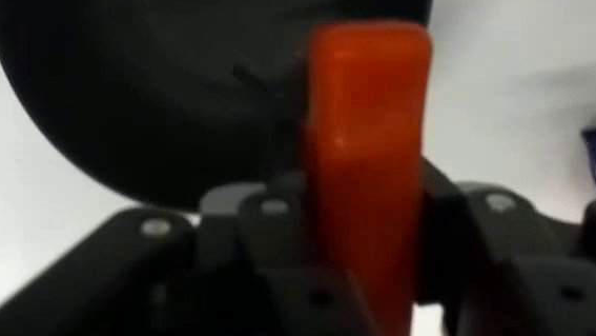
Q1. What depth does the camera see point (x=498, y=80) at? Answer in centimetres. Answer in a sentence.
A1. In camera coordinates, point (x=498, y=80) has a depth of 36.3 centimetres.

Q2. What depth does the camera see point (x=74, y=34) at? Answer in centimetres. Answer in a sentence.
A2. In camera coordinates, point (x=74, y=34) has a depth of 38.3 centimetres.

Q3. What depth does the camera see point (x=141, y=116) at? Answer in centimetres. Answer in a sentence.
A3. In camera coordinates, point (x=141, y=116) has a depth of 38.9 centimetres.

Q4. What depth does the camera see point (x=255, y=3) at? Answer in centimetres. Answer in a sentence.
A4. In camera coordinates, point (x=255, y=3) has a depth of 37.9 centimetres.

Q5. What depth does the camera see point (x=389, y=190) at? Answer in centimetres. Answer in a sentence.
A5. In camera coordinates, point (x=389, y=190) has a depth of 13.9 centimetres.

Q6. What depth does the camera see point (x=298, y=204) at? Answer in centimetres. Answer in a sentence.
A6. In camera coordinates, point (x=298, y=204) has a depth of 13.4 centimetres.

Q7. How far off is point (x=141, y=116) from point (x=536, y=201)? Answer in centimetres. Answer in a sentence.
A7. The straight-line distance between point (x=536, y=201) and point (x=141, y=116) is 19.4 centimetres.

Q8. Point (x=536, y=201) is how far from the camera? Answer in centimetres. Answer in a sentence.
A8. The camera's distance to point (x=536, y=201) comes out to 36.3 centimetres.

